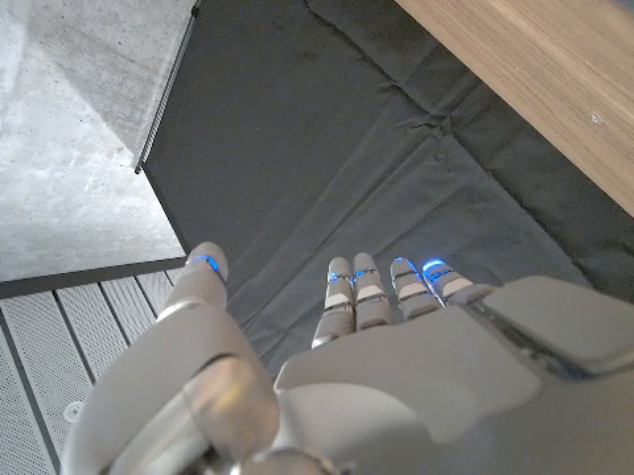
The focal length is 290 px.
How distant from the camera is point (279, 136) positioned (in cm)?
76.8

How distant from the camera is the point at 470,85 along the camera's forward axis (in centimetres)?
54.6

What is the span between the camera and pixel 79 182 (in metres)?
1.054

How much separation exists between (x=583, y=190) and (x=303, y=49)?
60.1 centimetres

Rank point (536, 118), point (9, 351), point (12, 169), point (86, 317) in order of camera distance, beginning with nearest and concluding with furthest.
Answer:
point (536, 118) < point (12, 169) < point (9, 351) < point (86, 317)

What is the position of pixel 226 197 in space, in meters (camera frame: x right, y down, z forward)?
(-0.280, -0.112, 0.880)

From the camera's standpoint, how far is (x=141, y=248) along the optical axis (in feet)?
5.234

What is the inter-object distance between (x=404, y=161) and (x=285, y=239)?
337 millimetres

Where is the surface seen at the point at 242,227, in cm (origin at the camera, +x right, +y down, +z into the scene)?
(-22.3, -2.6, 85.0)

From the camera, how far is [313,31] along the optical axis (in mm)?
691

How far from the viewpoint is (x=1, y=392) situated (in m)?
0.936

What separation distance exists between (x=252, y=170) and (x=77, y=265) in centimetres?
118.0

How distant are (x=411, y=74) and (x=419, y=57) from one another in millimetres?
28

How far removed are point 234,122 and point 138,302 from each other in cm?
117.3

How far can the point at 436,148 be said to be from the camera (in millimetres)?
583

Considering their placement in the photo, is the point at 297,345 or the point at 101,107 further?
the point at 101,107

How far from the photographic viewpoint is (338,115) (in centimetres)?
67.8

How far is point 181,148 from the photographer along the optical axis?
3.223 feet

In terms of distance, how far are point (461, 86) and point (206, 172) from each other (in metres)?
0.714

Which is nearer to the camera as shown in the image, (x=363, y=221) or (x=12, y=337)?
(x=363, y=221)

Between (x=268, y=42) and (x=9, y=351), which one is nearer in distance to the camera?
(x=268, y=42)

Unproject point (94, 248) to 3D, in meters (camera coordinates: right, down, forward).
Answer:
(-1.095, 0.051, 1.348)

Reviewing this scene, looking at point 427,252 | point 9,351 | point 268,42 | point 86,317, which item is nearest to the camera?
point 427,252
